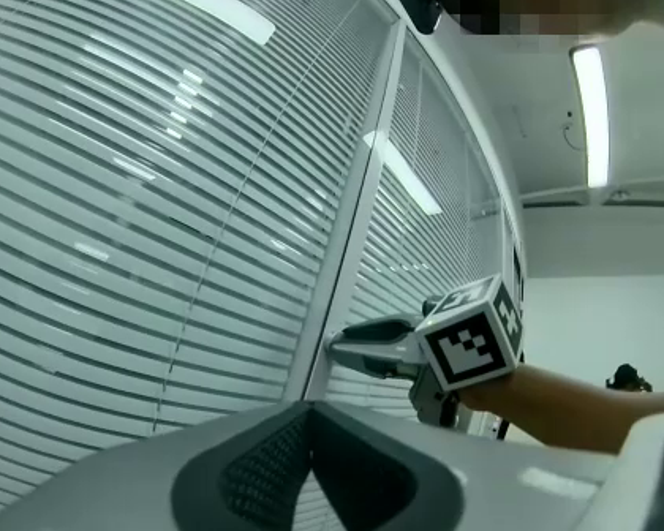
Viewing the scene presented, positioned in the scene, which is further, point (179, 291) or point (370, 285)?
point (370, 285)

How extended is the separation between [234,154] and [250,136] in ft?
0.123

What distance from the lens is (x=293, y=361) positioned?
11.78 inches

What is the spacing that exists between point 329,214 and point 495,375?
0.301 m

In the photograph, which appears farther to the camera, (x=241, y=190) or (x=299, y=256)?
(x=299, y=256)

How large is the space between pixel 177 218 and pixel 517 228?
7.347ft

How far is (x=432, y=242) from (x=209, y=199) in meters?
0.519

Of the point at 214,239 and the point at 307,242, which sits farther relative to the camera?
the point at 307,242

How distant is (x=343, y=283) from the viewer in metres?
0.341

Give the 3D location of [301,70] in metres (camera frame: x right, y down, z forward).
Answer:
(-0.048, -0.339, 0.353)

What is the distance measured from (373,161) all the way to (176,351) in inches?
16.41

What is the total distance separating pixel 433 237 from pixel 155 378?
62.8 cm

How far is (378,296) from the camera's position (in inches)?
16.74

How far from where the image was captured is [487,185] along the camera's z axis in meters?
1.078

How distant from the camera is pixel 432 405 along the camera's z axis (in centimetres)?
19.4

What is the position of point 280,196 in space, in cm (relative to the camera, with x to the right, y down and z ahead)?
(-6.9, -9.4, 31.5)

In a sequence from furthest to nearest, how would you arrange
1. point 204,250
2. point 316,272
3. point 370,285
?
point 370,285
point 316,272
point 204,250

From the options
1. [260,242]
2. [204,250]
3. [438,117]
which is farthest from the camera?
[438,117]

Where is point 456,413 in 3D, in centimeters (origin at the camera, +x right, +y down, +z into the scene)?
(13.0, 14.9, 20.4)

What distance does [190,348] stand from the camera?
0.217 m

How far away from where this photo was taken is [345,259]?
349 millimetres

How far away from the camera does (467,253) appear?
2.500 ft

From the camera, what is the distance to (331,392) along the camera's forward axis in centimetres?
33.9
